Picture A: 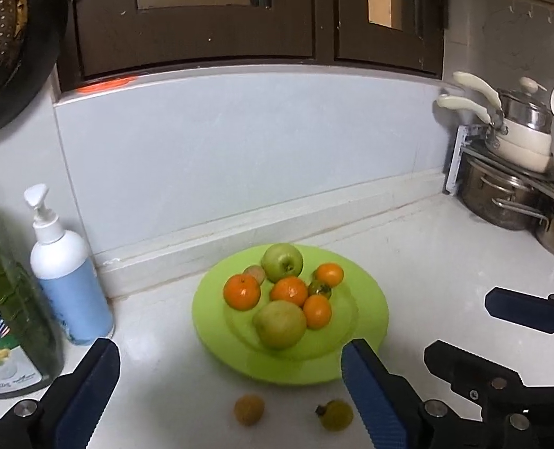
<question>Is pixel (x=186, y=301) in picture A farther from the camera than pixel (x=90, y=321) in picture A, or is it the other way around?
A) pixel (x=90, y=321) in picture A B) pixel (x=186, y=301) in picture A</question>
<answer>B)</answer>
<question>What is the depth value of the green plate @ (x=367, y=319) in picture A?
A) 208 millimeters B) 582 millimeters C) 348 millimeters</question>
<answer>C)</answer>
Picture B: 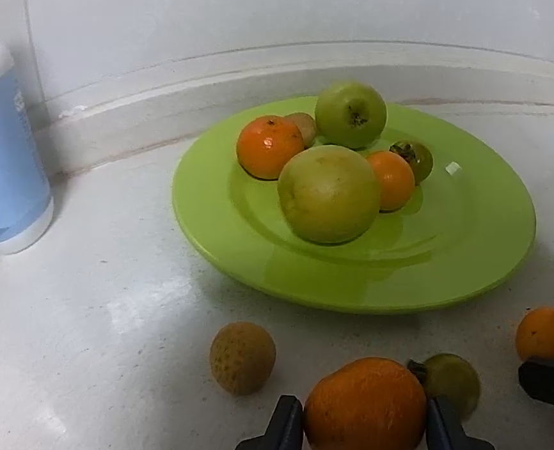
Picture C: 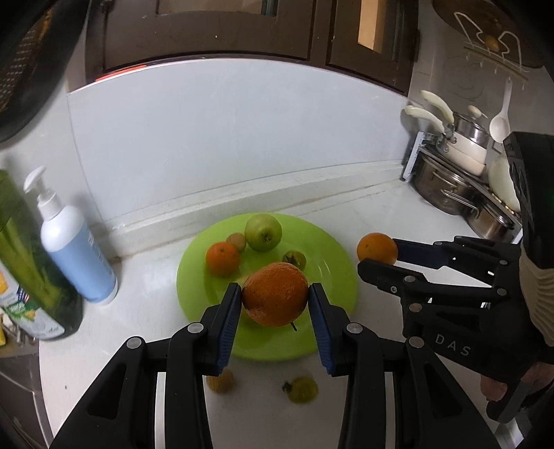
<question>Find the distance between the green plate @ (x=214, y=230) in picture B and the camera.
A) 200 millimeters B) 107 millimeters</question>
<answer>A)</answer>
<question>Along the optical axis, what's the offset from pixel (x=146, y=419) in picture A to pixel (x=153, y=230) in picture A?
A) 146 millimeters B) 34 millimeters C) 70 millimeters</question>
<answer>A)</answer>
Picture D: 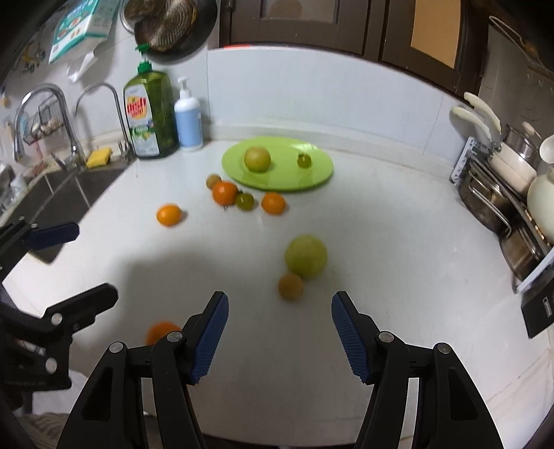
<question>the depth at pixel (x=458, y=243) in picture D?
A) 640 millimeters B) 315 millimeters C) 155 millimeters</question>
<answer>B)</answer>
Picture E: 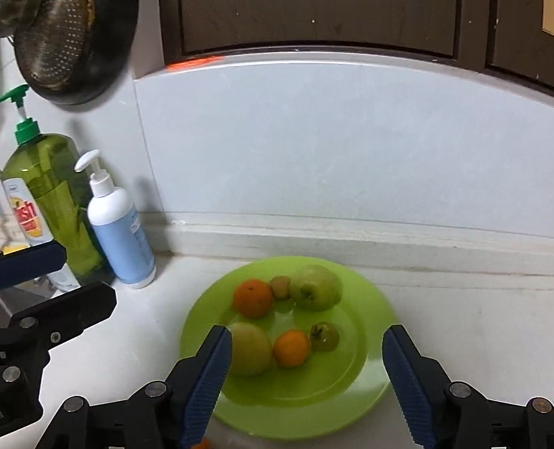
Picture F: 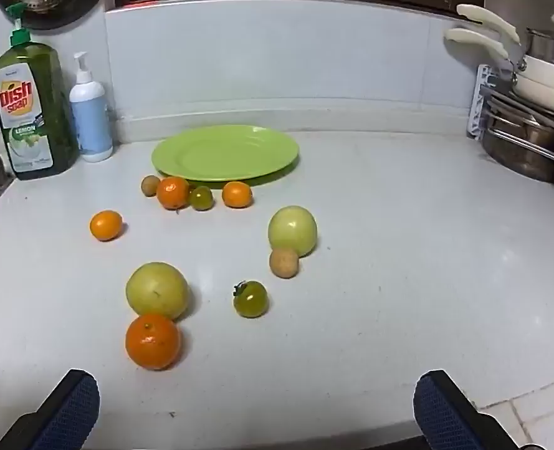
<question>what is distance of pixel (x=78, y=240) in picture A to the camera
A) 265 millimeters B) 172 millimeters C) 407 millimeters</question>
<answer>A)</answer>
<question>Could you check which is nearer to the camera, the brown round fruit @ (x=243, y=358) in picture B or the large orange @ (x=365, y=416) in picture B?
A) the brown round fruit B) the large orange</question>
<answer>B)</answer>
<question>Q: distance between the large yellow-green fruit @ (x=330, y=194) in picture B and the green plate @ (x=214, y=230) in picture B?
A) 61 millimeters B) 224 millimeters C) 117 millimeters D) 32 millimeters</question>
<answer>A)</answer>
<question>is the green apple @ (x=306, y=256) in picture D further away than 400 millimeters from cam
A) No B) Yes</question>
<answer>A)</answer>
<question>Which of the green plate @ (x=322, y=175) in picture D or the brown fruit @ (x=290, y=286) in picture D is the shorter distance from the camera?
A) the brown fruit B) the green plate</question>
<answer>A)</answer>
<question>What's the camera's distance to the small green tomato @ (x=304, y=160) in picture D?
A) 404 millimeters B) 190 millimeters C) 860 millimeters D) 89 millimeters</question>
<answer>A)</answer>
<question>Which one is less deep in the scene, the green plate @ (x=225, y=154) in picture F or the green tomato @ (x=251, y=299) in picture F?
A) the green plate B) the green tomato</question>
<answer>B)</answer>
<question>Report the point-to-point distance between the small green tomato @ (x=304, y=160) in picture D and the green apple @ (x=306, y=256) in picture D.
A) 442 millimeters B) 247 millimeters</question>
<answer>B)</answer>
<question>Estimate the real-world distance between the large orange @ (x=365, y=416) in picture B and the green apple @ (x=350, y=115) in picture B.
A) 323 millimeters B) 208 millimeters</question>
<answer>B)</answer>
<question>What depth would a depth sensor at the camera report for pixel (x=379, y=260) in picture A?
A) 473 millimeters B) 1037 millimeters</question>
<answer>A)</answer>
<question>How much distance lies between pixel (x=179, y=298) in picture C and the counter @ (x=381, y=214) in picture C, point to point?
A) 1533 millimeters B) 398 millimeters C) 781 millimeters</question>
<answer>B)</answer>
